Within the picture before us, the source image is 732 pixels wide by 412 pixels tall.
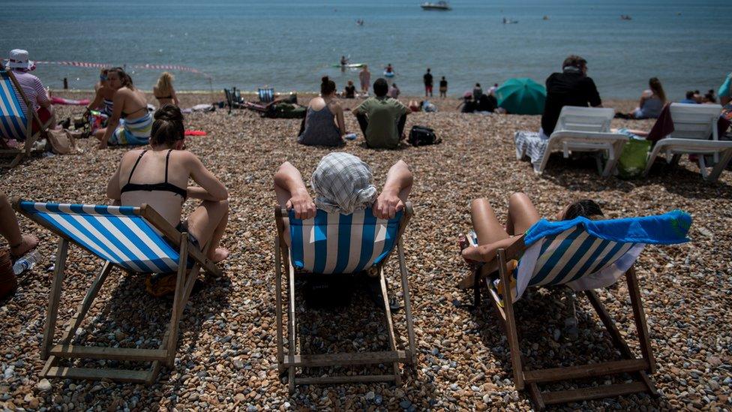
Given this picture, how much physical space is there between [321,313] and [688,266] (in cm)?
318

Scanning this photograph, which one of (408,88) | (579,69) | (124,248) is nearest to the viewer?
(124,248)

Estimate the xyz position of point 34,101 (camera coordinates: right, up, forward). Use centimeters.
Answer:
(-472, 149, 632)

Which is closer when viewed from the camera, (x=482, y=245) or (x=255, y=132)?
(x=482, y=245)

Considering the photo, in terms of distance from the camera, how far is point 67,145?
6598 mm

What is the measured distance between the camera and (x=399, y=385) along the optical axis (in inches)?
103

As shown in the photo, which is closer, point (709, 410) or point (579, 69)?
point (709, 410)

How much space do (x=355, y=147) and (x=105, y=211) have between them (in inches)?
208

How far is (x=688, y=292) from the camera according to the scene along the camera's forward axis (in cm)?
349

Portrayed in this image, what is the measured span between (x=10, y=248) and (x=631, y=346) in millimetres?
4795

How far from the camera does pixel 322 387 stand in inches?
102

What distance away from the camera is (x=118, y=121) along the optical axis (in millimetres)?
6926

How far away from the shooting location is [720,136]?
612 centimetres

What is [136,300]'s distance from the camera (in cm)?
323

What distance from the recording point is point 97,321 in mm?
3039

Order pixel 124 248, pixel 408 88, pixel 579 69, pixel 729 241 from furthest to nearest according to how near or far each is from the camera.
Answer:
1. pixel 408 88
2. pixel 579 69
3. pixel 729 241
4. pixel 124 248

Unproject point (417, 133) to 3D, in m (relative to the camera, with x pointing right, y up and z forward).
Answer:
(0.87, 1.24, 7.54)

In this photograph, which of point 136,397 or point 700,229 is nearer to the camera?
point 136,397

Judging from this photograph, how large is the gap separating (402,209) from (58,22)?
241ft

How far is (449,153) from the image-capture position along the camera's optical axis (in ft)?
22.9

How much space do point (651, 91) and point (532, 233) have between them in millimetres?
12623

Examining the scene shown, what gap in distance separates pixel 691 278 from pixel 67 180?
6.70m

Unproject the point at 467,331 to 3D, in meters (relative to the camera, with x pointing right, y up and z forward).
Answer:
(0.70, -0.87, 3.07)
